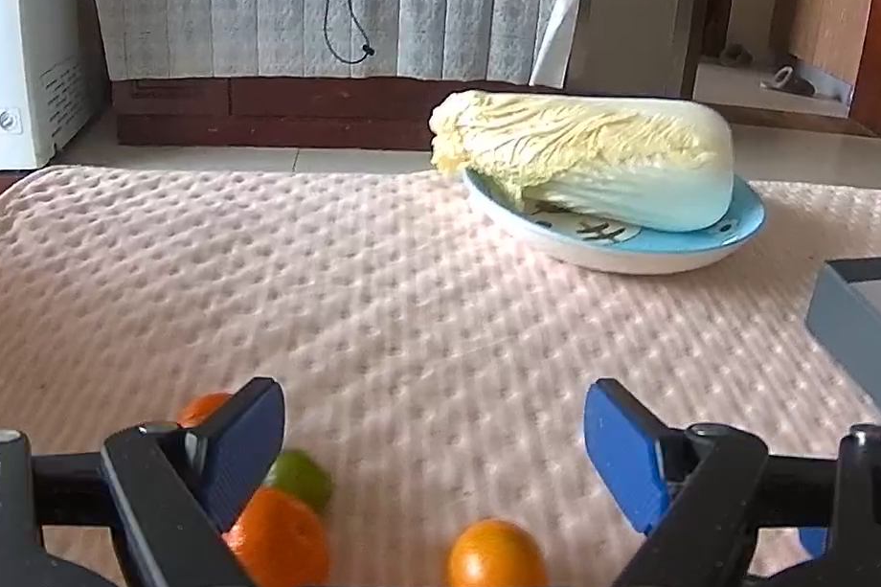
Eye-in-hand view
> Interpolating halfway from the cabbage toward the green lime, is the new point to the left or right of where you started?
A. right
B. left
B
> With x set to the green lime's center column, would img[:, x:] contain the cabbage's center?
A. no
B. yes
B
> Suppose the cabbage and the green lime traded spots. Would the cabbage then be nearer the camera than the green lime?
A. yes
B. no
A
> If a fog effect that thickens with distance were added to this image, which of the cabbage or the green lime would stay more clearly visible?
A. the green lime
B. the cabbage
A
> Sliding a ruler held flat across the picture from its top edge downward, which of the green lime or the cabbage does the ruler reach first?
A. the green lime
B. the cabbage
B
